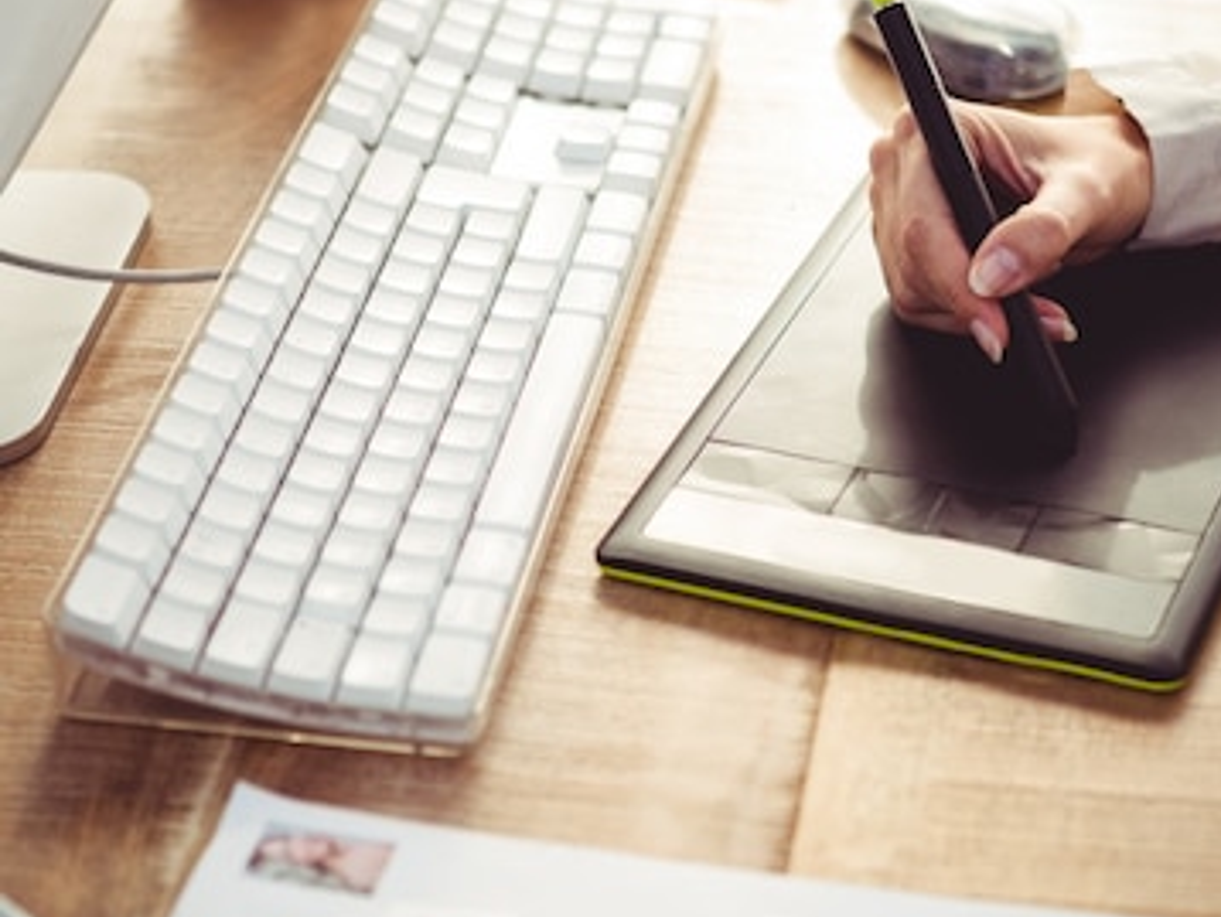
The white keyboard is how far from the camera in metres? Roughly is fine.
around 1.5 meters

